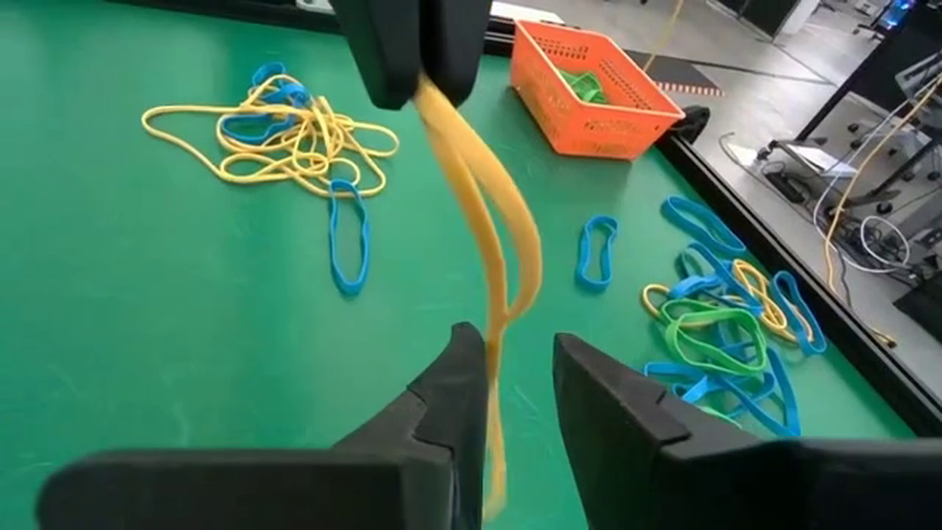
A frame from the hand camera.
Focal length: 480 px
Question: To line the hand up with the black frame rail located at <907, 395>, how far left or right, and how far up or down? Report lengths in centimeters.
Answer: right 26.9 cm, down 13.0 cm

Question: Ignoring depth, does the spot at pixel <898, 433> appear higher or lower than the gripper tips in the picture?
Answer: lower

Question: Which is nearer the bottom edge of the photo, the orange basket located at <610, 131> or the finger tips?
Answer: the finger tips

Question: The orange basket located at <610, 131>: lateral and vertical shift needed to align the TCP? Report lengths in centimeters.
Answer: right 9.9 cm, up 2.2 cm

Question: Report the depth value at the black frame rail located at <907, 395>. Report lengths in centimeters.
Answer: 30.8 cm

